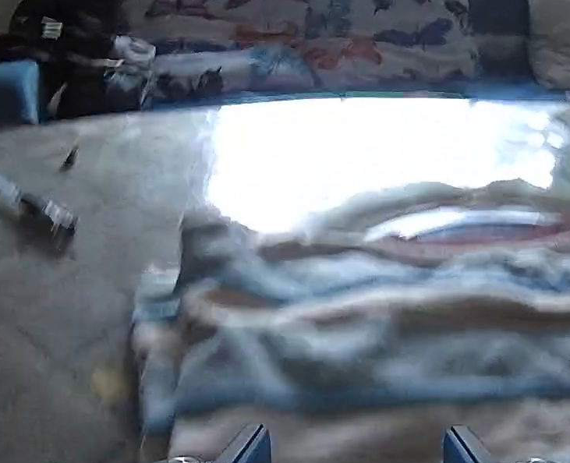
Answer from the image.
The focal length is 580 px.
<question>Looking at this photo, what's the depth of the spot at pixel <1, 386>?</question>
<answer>Estimated at 22.6 cm.</answer>
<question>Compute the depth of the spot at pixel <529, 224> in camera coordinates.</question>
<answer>33.4 cm, roughly.</answer>
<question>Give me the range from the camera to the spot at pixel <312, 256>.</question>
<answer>It's about 28.3 cm away.</answer>
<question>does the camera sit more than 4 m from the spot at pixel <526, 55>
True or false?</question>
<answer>false</answer>
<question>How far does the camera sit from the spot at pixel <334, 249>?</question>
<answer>Somewhere near 29.5 cm.</answer>
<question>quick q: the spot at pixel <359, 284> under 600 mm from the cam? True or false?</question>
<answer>true</answer>
